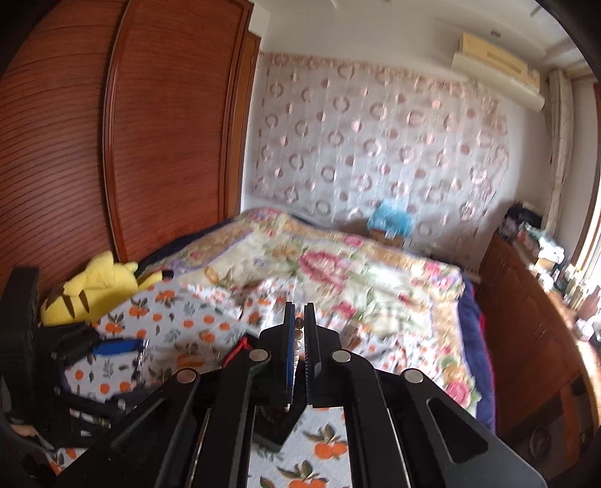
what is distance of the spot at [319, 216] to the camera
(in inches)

Estimated at 85.1 in.

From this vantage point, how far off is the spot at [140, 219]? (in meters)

Depth: 0.817 m.

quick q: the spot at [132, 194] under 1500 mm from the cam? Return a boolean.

True

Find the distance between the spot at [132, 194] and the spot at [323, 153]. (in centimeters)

Straight line: 158.2 cm.

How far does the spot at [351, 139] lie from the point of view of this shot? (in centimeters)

Close to 174.2 cm.

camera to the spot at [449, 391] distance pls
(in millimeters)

Roughly 540 mm from the viewpoint.

